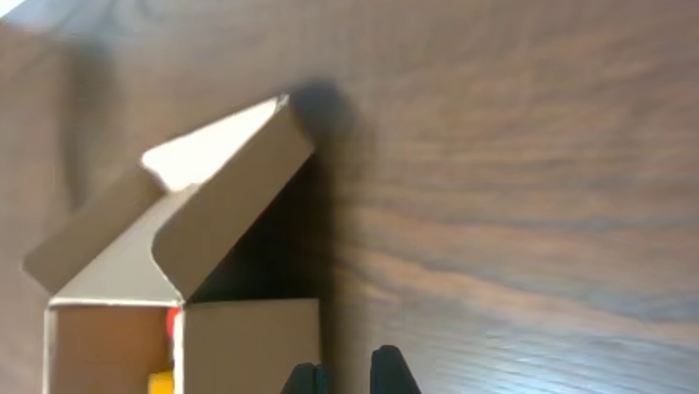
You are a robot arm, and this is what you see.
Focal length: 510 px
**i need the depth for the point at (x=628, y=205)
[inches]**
About 8.4 inches from the camera.

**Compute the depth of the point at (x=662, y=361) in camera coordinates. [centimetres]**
About 20.0 centimetres from the camera.

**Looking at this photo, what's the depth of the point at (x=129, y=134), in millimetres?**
Estimated at 519 millimetres.

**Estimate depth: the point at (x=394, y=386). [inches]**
About 3.2 inches.

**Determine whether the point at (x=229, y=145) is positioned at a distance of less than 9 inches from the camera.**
no

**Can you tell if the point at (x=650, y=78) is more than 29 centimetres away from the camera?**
no

